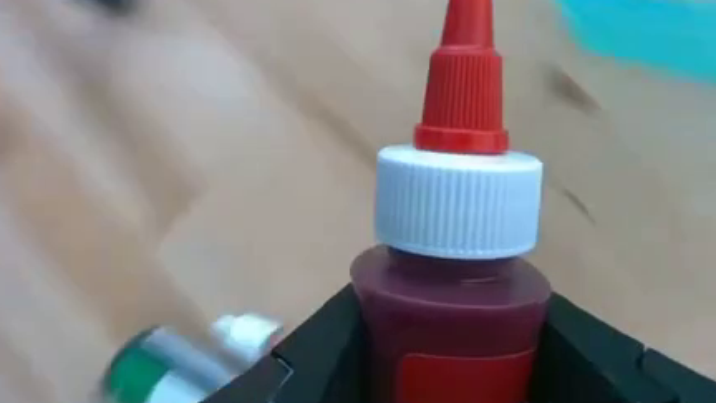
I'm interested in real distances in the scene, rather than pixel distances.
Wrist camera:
[INFO] est. distance point (x=668, y=67) to point (x=701, y=196): 5 cm
[INFO] point (x=668, y=67) distance to camera: 18 cm
[INFO] distance from camera to point (x=499, y=317): 8 cm
[INFO] lens-to-point (x=503, y=140) distance: 8 cm
[INFO] point (x=287, y=52) z-depth: 23 cm
[INFO] distance from camera to point (x=638, y=2): 19 cm
